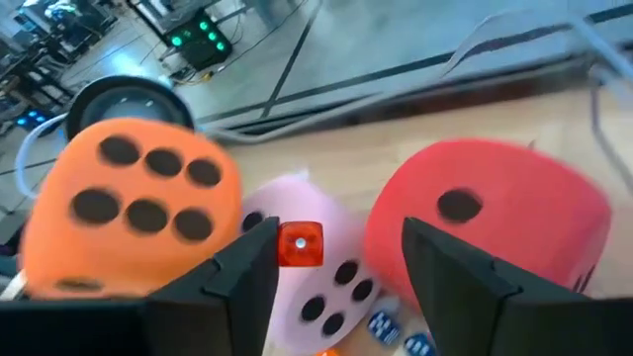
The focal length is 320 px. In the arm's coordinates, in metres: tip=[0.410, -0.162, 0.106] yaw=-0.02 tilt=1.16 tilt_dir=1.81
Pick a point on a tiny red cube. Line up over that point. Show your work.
Tiny red cube: at (300, 245)
Going straight down, the gripper lands at: (392, 279)
Offset right in the image ≈ -0.011 m
Offset up in the image ≈ -0.008 m (as if seen from straight overhead; perspective puts the point's pixel above the landing spot)
Image right, in the arm's axes = (cos(yaw), sin(yaw)) = (cos(-0.02), sin(-0.02)) = (1.000, -0.020)
Image up, in the arm's axes = (-sin(yaw), cos(yaw)) = (0.020, 1.000)
Move = offset right * image right + offset up * image up = -0.011 * (1.000, -0.020) + (-0.008) * (0.020, 1.000) = (-0.011, -0.008) m
New position = tip + move = (0.410, -0.162) + (-0.011, -0.008) = (0.399, -0.170) m
Length of the move = sqrt((-0.011)^2 + (-0.008)^2) = 0.014 m
Lined up before the move (within 0.02 m)? 0.014 < 0.02, so yes
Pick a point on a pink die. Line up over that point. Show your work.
Pink die: at (316, 287)
Going straight down, the gripper lands at: (392, 279)
Offset right in the image ≈ -0.043 m
Offset up in the image ≈ 0.009 m (as if seen from straight overhead; perspective puts the point's pixel below the landing spot)
Image right, in the arm's axes = (cos(yaw), sin(yaw)) = (cos(-0.02), sin(-0.02)) = (1.000, -0.020)
Image up, in the arm's axes = (-sin(yaw), cos(yaw)) = (0.020, 1.000)
Move = offset right * image right + offset up * image up = -0.043 * (1.000, -0.020) + 0.009 * (0.020, 1.000) = (-0.043, 0.010) m
New position = tip + move = (0.410, -0.162) + (-0.043, 0.010) = (0.367, -0.152) m
Length of the move = sqrt((-0.043)^2 + 0.010^2) = 0.044 m
Lined up before the move (within 0.02 m)? 0.044 >= 0.02, so no
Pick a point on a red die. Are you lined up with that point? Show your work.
Red die: at (484, 214)
Going straight down, the gripper lands at: (392, 279)
Offset right in the image ≈ 0.043 m
Offset up in the image ≈ 0.014 m
Image right, in the arm's axes = (cos(yaw), sin(yaw)) = (cos(-0.02), sin(-0.02)) = (1.000, -0.020)
Image up, in the arm's axes = (-sin(yaw), cos(yaw)) = (0.020, 1.000)
Move = offset right * image right + offset up * image up = 0.043 * (1.000, -0.020) + 0.014 * (0.020, 1.000) = (0.043, 0.013) m
New position = tip + move = (0.410, -0.162) + (0.043, 0.013) = (0.453, -0.149) m
Length of the move = sqrt(0.043^2 + 0.013^2) = 0.045 m
Lined up (within 0.02 m)? 0.045 >= 0.02, so no
